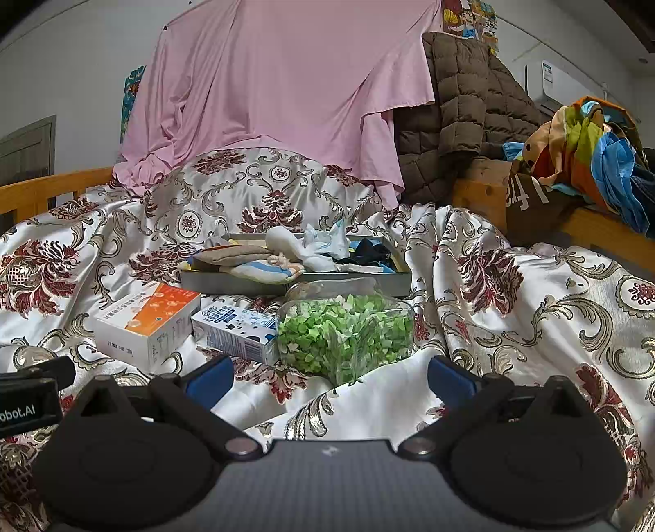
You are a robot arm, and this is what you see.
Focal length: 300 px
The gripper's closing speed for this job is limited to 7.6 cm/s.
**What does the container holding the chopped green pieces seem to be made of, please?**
It seems to be made of clear plastic.

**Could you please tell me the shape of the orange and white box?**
Rectangular box shape

**Based on this photo, what's the distance between the surface at x=199, y=188 and the shallow grey tray located at x=399, y=284? (in centimetres) Format: JSON**
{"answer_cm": 57.6}

**Which one is farther, camera-wise: the shallow grey tray located at x=399, y=284 or the surface at x=224, y=221? Format: JSON**
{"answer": "surface at x=224, y=221"}

**What's the depth to the surface at x=423, y=411? (in centimetres) Format: JSON**
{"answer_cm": 24.6}

**The point located at x=233, y=252 is how far from the camera? (in centimetres) Format: JSON**
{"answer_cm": 41.8}

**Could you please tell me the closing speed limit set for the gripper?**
The gripper's closing speed is limited to 7.6 cm/s.

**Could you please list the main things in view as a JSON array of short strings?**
["patterned bedspread", "pink cloth", "dark puffer jacket", "grey tray with fabric items", "orange and white box", "white box with dark printing", "clear container of chopped green pieces", "colourful fabric", "black gripper"]

